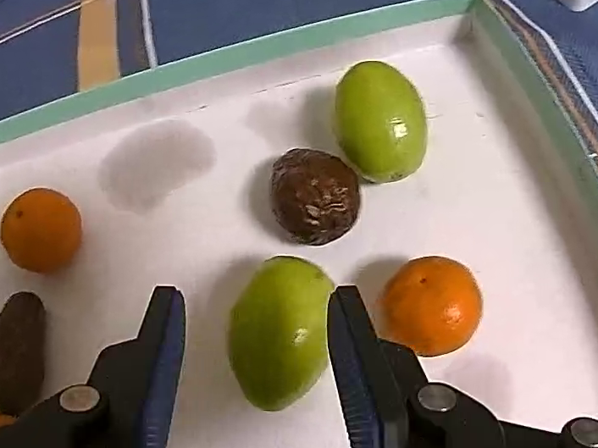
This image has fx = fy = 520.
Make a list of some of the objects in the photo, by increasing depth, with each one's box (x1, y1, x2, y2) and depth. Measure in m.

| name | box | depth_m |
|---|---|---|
| orange fruit | [380, 256, 483, 357] | 0.154 |
| green mango | [227, 256, 334, 412] | 0.158 |
| brown wrinkled passion fruit | [270, 148, 361, 246] | 0.187 |
| green mango | [335, 61, 428, 183] | 0.191 |
| orange fruit | [0, 188, 81, 274] | 0.206 |

